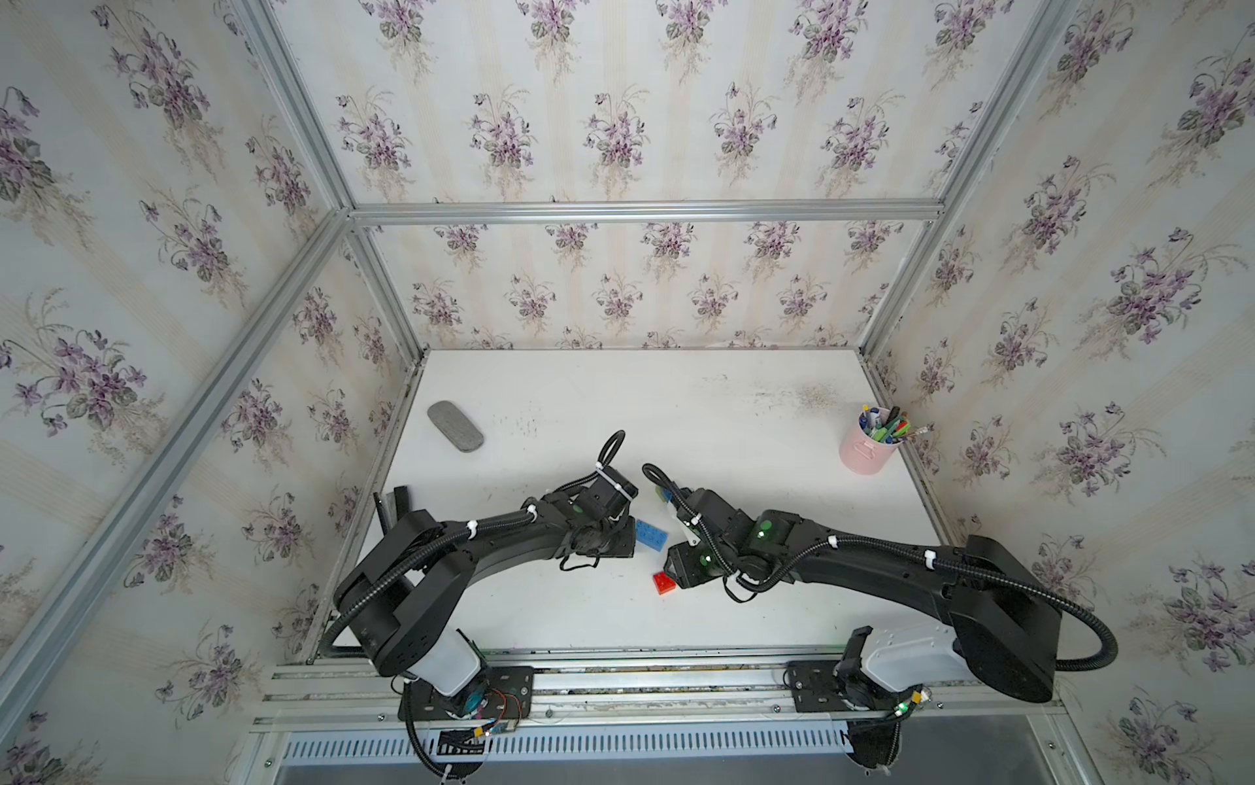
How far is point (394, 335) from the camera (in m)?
1.16
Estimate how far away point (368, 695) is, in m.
0.75
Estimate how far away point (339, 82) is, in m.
0.80
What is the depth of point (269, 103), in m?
0.76
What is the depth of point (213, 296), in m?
0.67
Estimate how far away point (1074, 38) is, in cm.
71.9
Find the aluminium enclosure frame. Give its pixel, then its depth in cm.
(119, 538), 50.4 cm
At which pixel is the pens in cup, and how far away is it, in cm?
(876, 423), 96.3 cm
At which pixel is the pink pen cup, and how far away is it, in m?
(861, 453), 0.945 m
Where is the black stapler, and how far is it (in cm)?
(393, 507), 91.4 cm
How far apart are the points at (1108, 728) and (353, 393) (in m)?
1.37
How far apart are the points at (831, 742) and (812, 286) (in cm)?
89.4
